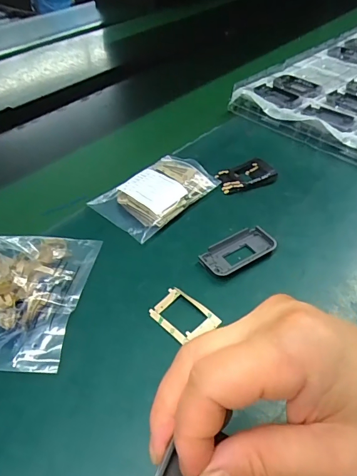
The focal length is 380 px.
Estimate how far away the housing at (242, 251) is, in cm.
37.5
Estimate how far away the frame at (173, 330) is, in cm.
32.4
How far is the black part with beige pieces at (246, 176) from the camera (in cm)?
46.7
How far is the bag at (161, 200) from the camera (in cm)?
43.8
